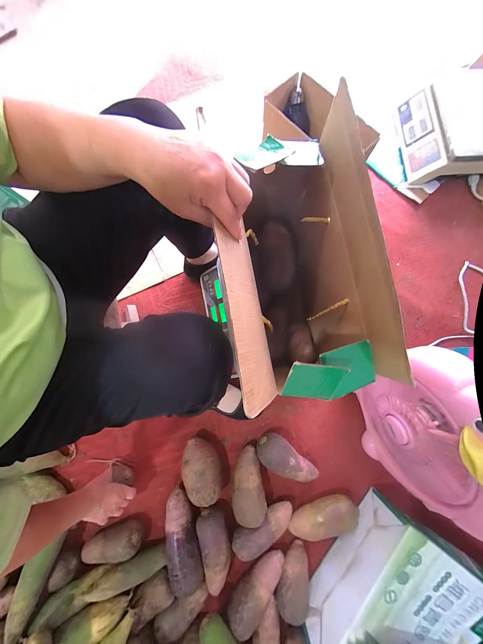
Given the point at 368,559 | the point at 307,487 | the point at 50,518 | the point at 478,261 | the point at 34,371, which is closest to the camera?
the point at 34,371

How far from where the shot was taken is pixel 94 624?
46.0cm

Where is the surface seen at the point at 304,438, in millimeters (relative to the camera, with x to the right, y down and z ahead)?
(181, 334, 611)

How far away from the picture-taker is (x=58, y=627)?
1.556ft

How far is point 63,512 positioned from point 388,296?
1.931 ft

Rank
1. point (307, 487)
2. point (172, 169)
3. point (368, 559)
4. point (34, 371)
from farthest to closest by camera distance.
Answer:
point (307, 487) > point (368, 559) > point (34, 371) > point (172, 169)

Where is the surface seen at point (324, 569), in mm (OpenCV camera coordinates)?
(217, 645, 553)

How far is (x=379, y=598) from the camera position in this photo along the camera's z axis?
442mm

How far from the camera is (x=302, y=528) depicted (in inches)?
21.13

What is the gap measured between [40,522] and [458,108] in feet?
5.393

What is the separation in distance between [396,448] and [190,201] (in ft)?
2.153

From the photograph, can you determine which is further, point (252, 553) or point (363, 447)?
point (363, 447)

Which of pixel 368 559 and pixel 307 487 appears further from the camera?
pixel 307 487

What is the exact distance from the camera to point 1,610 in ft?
1.550

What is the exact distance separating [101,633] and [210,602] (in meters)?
0.242

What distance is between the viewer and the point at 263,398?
0.790 ft

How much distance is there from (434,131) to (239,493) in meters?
1.243

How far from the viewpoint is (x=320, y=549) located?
0.586 meters

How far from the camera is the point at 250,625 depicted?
493mm

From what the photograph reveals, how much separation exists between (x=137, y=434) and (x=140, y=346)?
1.655 ft

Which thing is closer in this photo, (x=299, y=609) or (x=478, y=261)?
(x=299, y=609)

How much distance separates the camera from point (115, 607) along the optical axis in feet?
1.575

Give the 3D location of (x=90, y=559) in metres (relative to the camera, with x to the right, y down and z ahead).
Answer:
(-0.374, 0.585, 0.525)
